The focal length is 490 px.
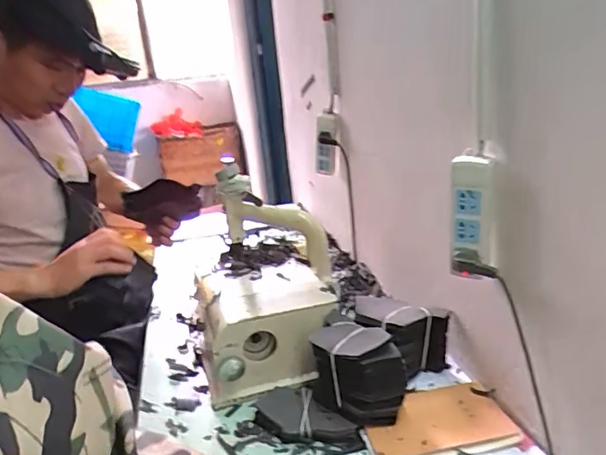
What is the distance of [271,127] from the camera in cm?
240.9

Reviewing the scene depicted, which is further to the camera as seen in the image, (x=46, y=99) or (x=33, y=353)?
(x=46, y=99)

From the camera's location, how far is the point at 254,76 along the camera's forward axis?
7.991 ft

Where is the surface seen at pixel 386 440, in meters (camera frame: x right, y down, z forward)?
(0.117, 0.301, 0.691)

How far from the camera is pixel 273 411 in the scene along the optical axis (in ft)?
2.491

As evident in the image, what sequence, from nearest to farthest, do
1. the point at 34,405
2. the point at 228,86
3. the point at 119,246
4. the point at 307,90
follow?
the point at 34,405 → the point at 119,246 → the point at 307,90 → the point at 228,86

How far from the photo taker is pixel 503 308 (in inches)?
27.51

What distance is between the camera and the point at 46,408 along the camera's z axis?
10.18 inches

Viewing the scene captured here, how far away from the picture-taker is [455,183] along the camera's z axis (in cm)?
65.1

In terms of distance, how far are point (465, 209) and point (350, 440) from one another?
14.41 inches

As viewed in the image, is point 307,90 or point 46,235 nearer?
point 46,235

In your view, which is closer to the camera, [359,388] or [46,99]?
[359,388]

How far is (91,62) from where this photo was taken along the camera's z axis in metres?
0.757

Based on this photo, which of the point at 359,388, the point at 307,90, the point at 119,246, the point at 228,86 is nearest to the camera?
the point at 359,388

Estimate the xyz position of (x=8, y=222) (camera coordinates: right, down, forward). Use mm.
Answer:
(-497, -8, 824)

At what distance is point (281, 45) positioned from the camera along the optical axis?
1470 millimetres

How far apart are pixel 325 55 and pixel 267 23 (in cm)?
105.9

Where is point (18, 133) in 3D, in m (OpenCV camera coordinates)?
(-0.488, -0.162, 0.839)

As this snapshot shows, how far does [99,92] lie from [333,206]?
1629 mm

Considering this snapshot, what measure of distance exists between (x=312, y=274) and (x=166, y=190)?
0.318 metres

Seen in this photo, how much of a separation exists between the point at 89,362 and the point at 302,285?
1.980ft

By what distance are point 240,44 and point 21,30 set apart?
6.028 ft

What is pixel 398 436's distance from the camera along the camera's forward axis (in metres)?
0.691
